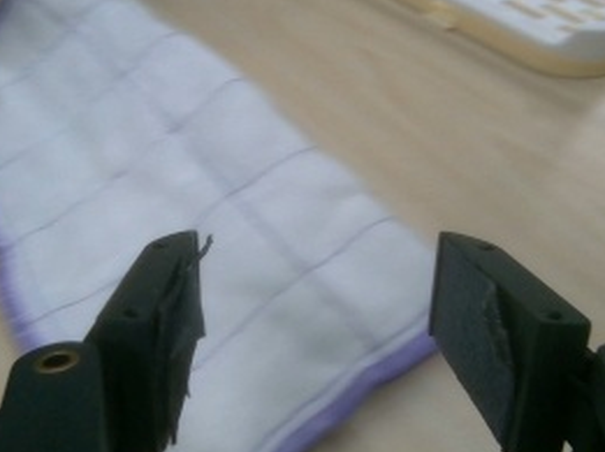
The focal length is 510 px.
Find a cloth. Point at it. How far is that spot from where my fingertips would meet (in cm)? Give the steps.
Where the fingertips would meet: at (310, 263), depth ≈ 11.2 cm
Cloth: at (112, 142), depth ≈ 22.4 cm
Ahead = object depth − fingertip depth = 22.4 − 11.2 = 11.2 cm
Right of the fingertips ≈ -7.9 cm
Down from the fingertips ≈ -4.7 cm
Distance = √(ahead² + right² + down²) = √(11.2² + (-7.9)² + (-4.7)²) = 14.5 cm
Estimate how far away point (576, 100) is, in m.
0.227
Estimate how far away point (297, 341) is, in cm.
16.7
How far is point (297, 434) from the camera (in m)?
0.154
